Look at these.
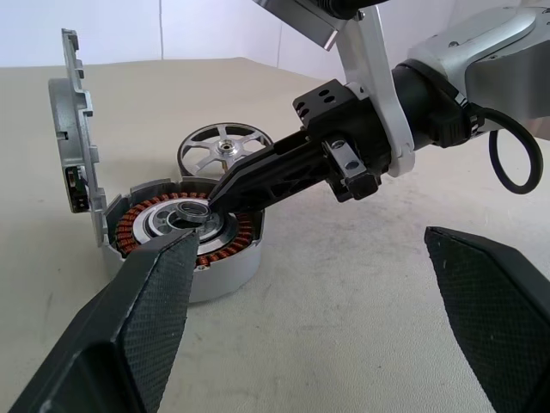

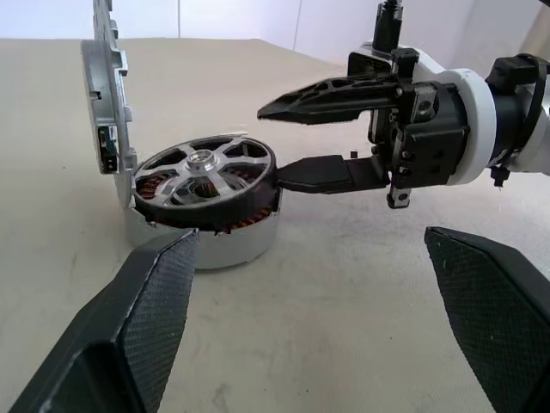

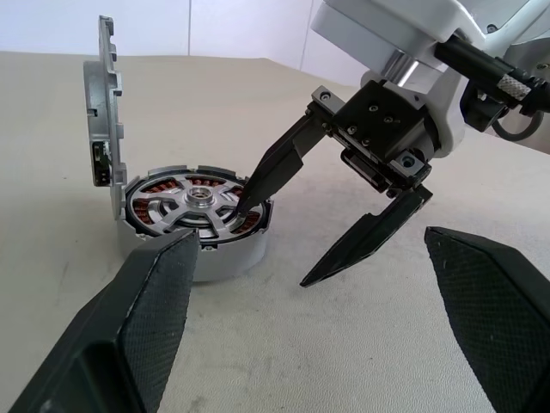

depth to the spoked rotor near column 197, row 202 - 201mm.
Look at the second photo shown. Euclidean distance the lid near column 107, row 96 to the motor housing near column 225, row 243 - 83mm.
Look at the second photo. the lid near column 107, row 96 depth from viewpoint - 132mm.
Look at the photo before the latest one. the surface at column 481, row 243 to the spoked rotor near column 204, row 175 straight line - 136mm.
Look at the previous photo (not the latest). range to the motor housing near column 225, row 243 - 170mm.
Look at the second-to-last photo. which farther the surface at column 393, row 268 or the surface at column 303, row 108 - The surface at column 393, row 268.
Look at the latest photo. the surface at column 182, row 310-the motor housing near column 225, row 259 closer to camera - The surface at column 182, row 310.
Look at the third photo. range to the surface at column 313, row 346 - 162mm.
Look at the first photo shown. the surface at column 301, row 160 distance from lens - 181mm.
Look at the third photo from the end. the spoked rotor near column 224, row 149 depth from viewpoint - 269mm.
